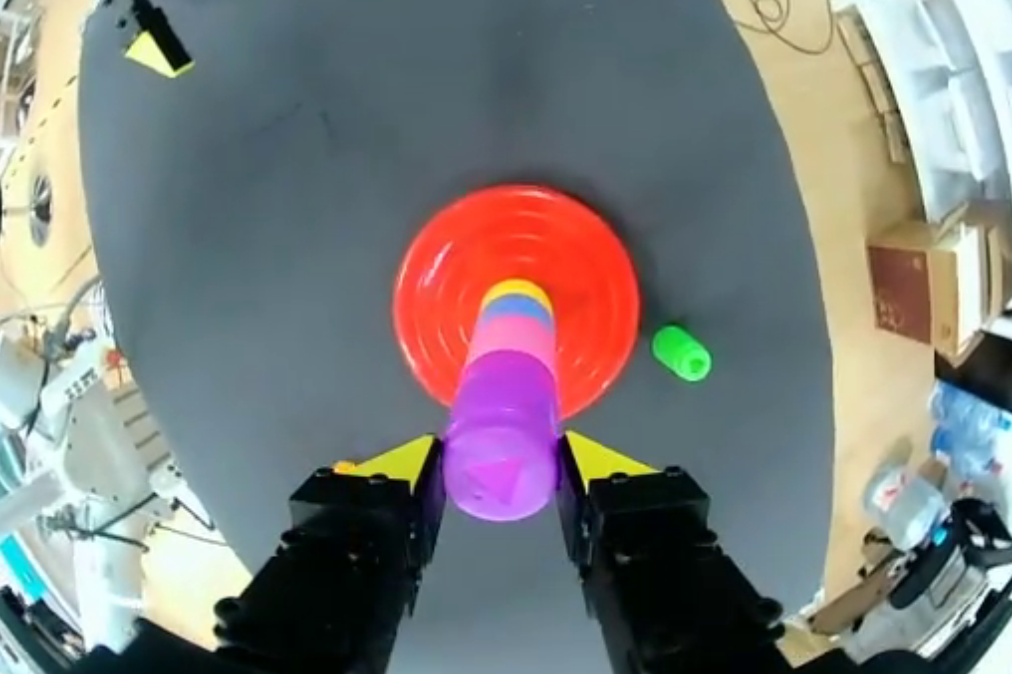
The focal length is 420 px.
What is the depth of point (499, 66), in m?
0.267
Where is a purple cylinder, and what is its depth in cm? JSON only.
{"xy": [505, 419], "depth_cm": 10.6}
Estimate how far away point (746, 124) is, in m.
0.267
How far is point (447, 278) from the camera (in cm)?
27.0
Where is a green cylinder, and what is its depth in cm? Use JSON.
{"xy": [678, 349], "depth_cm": 26.6}
